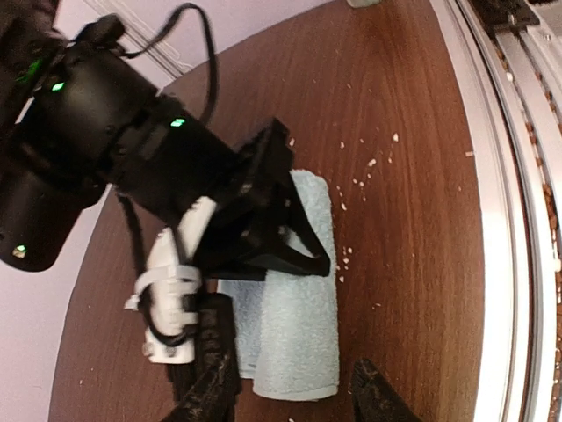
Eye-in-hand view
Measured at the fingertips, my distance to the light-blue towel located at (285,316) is eight centimetres.
